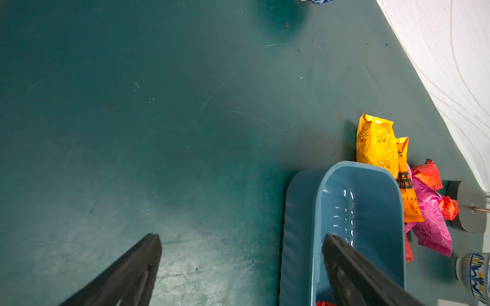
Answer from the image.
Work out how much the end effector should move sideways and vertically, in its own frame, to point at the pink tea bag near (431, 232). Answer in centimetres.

34.0 cm to the right; 17.7 cm down

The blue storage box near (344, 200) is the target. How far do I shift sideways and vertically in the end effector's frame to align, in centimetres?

15.8 cm to the right; 9.9 cm down

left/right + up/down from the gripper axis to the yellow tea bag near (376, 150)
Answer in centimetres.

20.9 cm to the right; 3.4 cm down

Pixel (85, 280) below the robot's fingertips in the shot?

yes

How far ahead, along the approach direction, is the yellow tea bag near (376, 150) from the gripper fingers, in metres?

~0.176 m

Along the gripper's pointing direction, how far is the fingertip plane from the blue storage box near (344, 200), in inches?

~5.6 in

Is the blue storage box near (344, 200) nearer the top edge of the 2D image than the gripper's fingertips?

yes

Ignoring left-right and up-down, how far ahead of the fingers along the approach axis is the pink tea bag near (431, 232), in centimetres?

~14.9 cm

